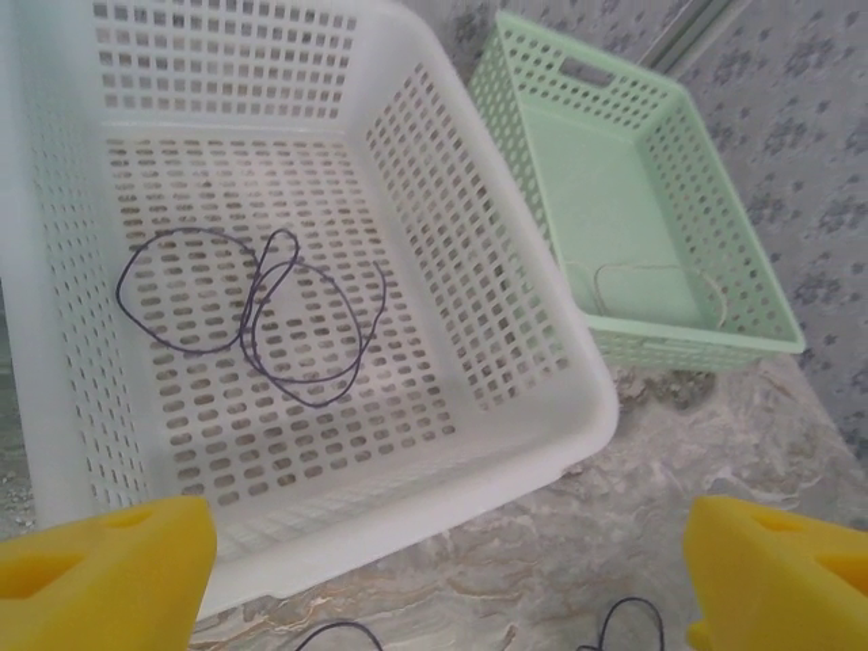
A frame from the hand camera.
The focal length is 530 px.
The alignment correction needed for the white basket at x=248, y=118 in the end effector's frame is 0.149 metres left and 0.041 metres up.
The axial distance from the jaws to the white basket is 0.353 metres.
